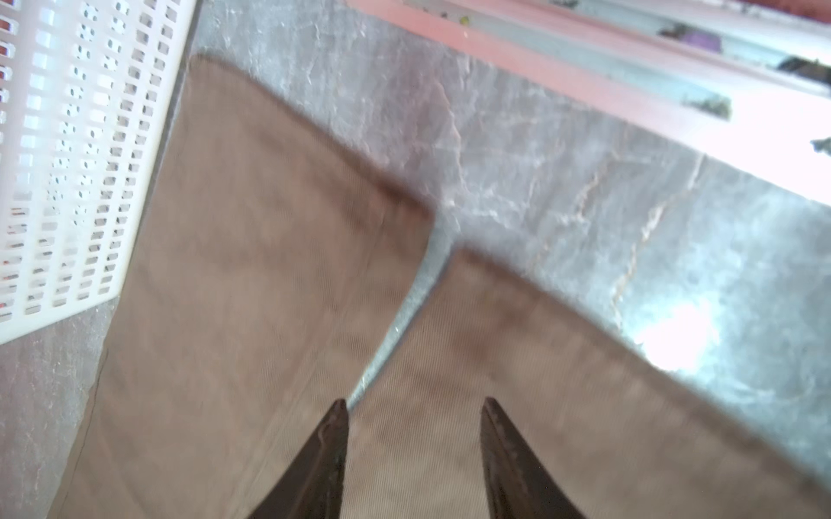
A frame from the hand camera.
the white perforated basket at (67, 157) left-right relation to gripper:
Left.
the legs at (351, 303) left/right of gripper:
Left.
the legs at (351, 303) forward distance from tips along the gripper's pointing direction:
8 cm.
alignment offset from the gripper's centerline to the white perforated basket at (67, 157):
21 cm to the left and 5 cm up.
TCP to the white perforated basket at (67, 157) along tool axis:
13 cm.
